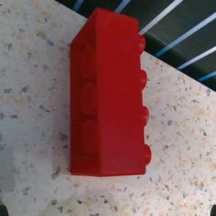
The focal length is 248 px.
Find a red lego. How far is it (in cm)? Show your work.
Pixel: (107, 94)
Opposite edges: (110, 11), (110, 175)
Size in pixels = 175 - 11 = 164 px
Physical size ~ 6.4 cm
Depth = focal length * physical size / size in pixels = 248 * 6.4 / 164 = 9.7 cm
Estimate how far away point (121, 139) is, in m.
0.092
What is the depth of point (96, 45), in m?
0.094
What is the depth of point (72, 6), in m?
0.129
